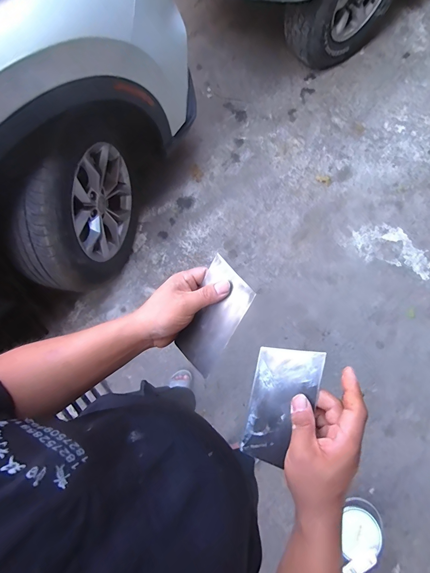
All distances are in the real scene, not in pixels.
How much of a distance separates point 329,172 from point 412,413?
128.3 centimetres

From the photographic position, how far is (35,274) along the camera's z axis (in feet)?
3.602

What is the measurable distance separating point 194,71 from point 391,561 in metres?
2.822

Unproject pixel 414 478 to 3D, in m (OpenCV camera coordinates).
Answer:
(0.814, 0.787, 1.235)

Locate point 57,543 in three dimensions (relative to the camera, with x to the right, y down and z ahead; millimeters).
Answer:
(-96, 157, 184)

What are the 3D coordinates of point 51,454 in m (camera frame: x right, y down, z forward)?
(-0.123, 0.127, 0.227)

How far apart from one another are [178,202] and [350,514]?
1572 mm

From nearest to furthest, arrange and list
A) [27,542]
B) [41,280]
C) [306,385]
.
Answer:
[27,542], [306,385], [41,280]

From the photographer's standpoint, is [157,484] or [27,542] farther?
[157,484]

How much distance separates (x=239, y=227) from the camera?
1629 millimetres

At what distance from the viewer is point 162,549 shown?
0.730ft

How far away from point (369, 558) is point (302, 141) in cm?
195.4

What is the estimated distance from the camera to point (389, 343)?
1387 mm

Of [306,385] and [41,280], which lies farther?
[41,280]

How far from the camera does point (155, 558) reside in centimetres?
21.5

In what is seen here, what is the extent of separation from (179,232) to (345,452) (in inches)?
57.62

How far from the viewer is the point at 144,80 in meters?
0.994

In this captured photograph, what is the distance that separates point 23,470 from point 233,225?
4.993 feet

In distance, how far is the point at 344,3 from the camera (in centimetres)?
167.0

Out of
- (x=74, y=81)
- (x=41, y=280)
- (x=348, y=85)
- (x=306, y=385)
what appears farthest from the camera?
(x=348, y=85)

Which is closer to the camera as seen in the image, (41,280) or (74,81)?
(74,81)

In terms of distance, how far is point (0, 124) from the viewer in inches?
28.48

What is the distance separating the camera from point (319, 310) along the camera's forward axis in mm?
1452
